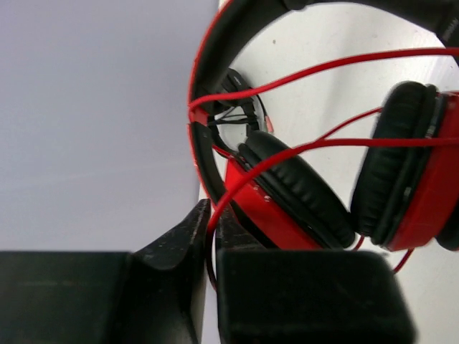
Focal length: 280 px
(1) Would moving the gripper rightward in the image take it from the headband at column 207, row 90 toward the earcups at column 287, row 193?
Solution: yes
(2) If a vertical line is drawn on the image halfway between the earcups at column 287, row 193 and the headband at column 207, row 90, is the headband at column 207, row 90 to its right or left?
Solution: left
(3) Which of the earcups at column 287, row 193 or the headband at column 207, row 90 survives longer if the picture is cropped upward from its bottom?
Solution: the headband
